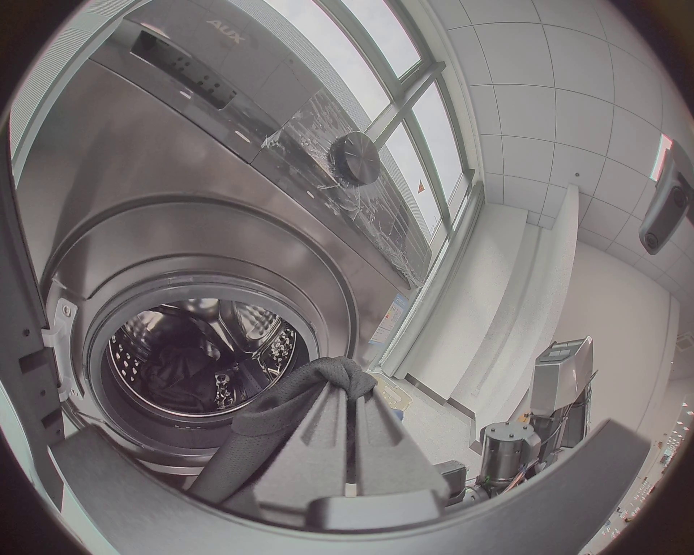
From the viewpoint of this photo, point (437, 306) is 2.15 m away.
Of the two, point (233, 405) and point (191, 287), the farther is point (233, 405).
The estimated depth of point (481, 237) from the camera is 2.21 m.
The range from the camera to point (438, 258) is 2.15 m.
Seen from the camera, point (410, 343) lies at a depth of 2.01 m.
In camera coordinates, point (446, 265) has a depth of 2.11 m.
Taking depth into account, point (481, 237) and point (438, 258) are 0.79 m apart.
